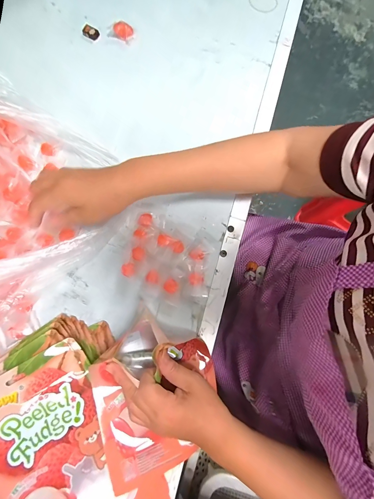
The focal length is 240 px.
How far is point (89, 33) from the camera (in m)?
0.425
